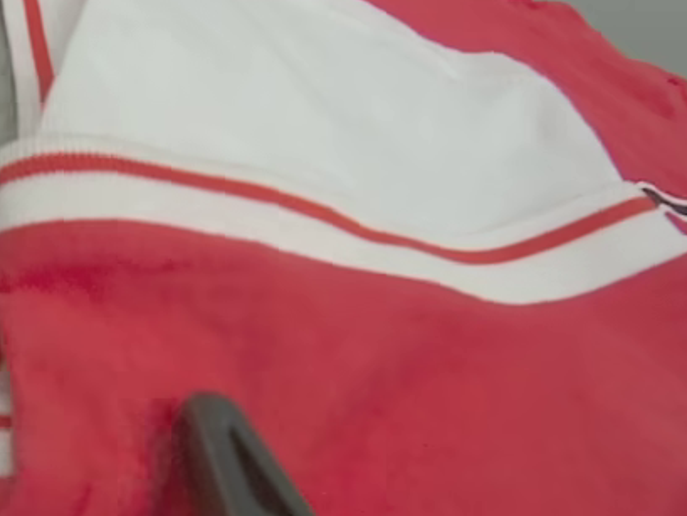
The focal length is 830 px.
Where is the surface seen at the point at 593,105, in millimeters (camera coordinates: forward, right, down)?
(291, 71, -45)

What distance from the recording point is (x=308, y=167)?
0.542 ft

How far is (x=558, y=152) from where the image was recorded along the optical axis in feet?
0.757

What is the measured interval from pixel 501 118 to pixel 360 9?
0.149 feet

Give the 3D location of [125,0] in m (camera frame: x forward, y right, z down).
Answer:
(0.162, -0.041, -0.050)

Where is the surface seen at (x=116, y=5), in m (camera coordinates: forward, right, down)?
(0.159, -0.042, -0.049)

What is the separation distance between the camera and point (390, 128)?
201mm

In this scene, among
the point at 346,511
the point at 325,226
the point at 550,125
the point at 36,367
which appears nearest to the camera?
the point at 36,367

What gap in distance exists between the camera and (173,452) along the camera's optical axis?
4.25 inches

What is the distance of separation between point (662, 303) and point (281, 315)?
0.113 meters

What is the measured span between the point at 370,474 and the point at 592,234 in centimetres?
9.5

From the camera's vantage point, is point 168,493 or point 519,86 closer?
point 168,493

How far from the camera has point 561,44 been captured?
0.312 meters

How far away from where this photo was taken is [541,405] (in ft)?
0.528

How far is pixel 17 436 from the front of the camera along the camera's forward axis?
0.096m

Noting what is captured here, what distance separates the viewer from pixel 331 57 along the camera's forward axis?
0.683 feet

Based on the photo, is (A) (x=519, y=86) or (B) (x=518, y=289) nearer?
(B) (x=518, y=289)

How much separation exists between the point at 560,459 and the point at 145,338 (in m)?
0.078

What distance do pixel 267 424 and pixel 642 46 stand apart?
2.199 feet

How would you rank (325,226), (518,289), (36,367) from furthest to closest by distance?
(518,289)
(325,226)
(36,367)

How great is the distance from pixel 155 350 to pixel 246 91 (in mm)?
69

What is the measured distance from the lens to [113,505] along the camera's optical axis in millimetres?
97

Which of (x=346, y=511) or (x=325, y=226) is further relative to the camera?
(x=325, y=226)
